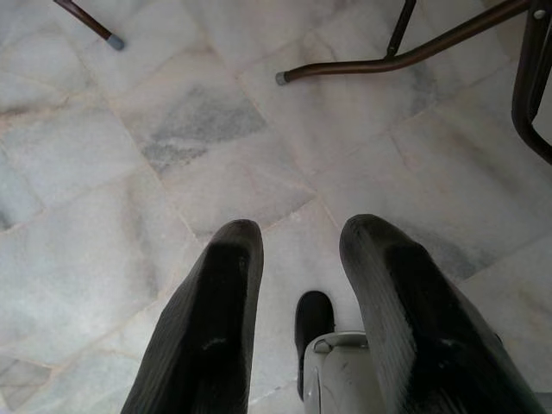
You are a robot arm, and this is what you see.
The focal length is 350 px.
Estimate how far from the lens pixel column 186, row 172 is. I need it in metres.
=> The depth is 0.699 meters.
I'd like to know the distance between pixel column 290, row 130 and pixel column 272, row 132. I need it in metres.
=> approx 0.035 meters
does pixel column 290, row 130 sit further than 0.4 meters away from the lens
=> yes
